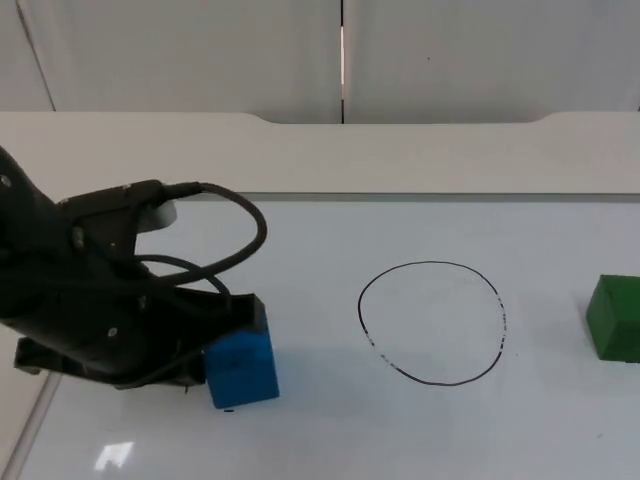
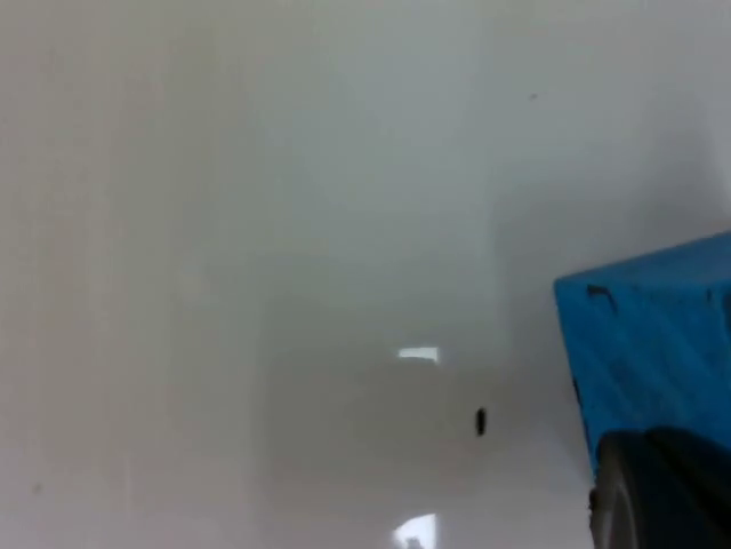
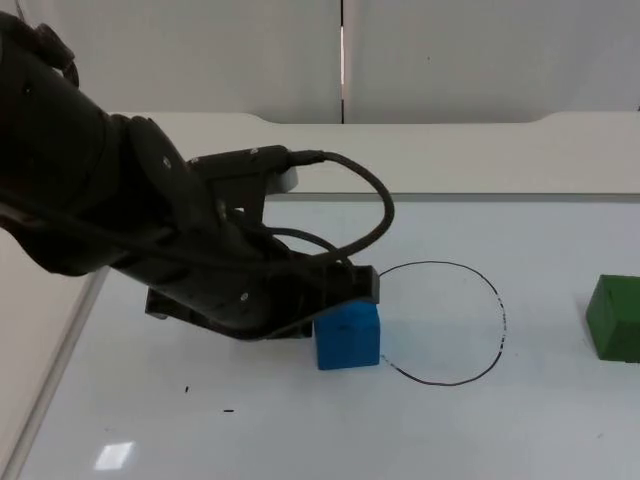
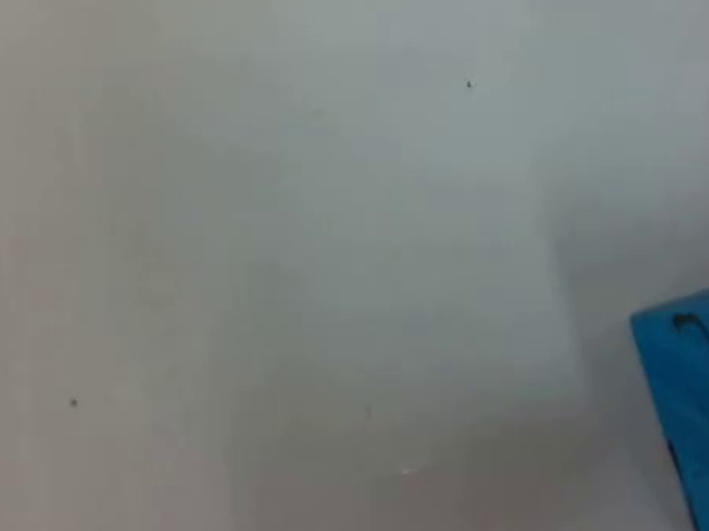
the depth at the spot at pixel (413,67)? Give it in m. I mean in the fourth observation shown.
0.164
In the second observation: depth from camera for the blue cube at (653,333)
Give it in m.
0.120
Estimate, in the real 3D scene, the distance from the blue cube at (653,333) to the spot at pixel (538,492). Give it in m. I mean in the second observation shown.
0.052
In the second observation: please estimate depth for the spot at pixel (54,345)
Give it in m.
0.129
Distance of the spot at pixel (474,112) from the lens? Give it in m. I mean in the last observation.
0.165
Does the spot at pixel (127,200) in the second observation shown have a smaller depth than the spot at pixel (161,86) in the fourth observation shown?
Yes.
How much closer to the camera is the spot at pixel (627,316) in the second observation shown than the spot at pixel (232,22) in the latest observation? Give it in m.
0.031
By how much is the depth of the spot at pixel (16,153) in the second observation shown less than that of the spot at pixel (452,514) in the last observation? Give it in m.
0.025
